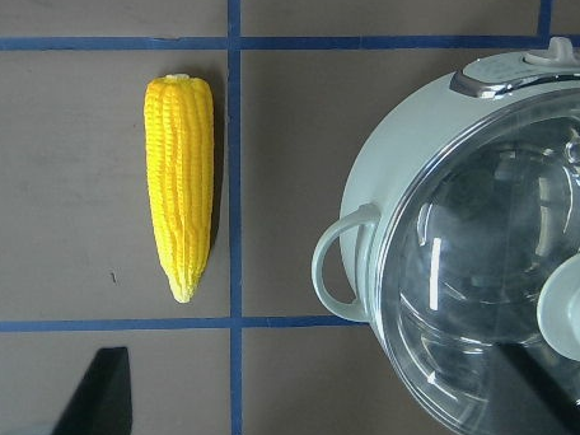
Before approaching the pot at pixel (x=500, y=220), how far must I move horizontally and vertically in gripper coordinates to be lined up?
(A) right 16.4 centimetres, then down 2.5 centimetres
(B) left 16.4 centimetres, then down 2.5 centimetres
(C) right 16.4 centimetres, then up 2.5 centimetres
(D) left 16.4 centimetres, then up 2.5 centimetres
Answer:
A
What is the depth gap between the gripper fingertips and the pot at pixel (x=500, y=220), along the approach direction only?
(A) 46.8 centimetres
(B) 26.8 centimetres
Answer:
B
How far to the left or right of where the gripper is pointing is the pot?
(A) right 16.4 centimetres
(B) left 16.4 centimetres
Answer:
A
